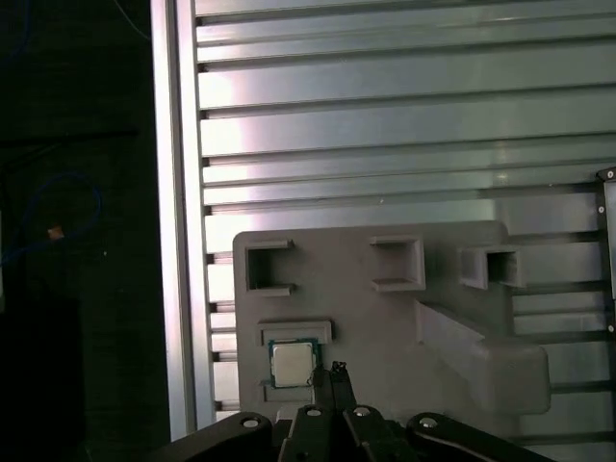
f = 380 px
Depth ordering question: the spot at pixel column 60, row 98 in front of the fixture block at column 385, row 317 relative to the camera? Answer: no
